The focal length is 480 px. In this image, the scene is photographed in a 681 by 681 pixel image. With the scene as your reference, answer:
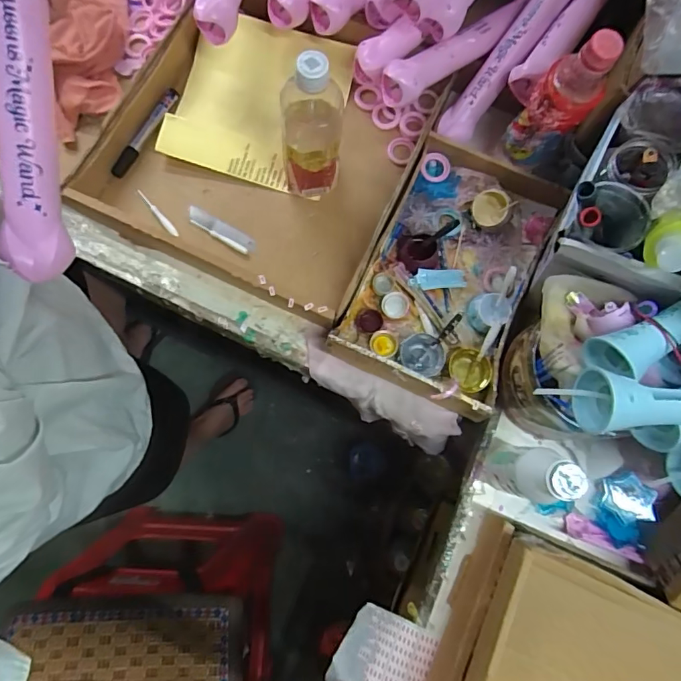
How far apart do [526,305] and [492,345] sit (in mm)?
58

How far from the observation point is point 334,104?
521 millimetres

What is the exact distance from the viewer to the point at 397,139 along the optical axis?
0.62 meters

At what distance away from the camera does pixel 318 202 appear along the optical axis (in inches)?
23.99

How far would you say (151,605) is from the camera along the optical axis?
0.70m

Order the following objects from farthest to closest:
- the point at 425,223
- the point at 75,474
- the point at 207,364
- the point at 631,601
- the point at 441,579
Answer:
the point at 207,364
the point at 425,223
the point at 441,579
the point at 631,601
the point at 75,474

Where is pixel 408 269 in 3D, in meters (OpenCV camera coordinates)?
(0.082, -0.086, 0.575)

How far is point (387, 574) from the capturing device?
1.06 m

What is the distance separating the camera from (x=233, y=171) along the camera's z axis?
0.60m

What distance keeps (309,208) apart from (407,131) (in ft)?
0.54

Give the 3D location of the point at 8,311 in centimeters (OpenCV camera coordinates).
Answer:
(-22.8, -2.0, 32.8)

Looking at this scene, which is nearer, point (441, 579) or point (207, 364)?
point (441, 579)

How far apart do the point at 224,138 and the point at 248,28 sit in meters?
0.15

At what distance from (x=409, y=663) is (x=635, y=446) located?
337 mm

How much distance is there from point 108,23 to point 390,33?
1.161 ft

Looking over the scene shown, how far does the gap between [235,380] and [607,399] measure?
96.1 centimetres

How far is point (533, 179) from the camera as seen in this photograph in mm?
568

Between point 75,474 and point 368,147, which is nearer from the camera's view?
point 75,474

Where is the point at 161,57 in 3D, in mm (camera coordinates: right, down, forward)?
(-221, -348, 588)

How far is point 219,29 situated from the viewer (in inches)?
21.63

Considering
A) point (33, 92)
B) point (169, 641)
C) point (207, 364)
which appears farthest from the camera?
point (207, 364)

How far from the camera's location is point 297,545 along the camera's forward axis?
3.797ft
